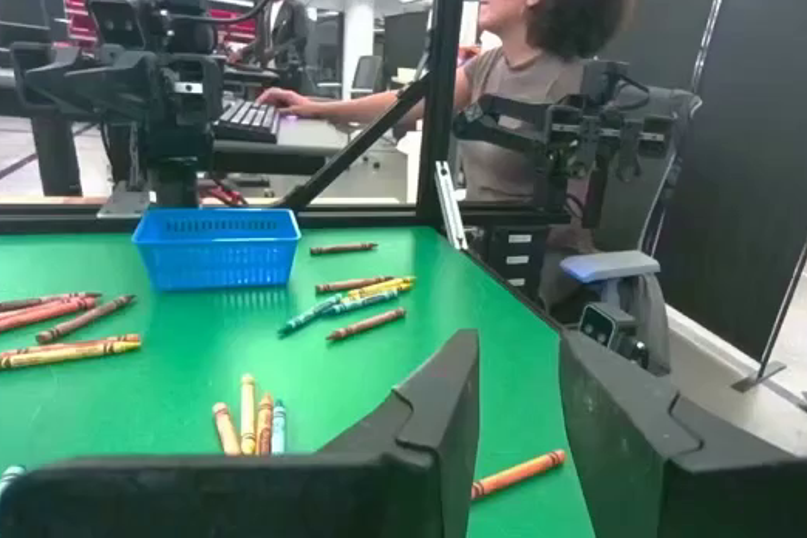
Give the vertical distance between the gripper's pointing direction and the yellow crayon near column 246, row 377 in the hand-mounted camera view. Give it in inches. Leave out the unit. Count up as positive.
-5.9
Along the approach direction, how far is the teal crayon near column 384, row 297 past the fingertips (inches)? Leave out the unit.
15.6
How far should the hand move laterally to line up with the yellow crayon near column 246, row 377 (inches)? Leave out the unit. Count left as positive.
+7.1
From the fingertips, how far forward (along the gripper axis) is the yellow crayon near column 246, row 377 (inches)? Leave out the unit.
8.6
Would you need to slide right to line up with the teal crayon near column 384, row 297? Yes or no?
no
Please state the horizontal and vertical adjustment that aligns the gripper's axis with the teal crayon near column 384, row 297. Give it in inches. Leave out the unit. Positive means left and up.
[+4.3, -6.4]
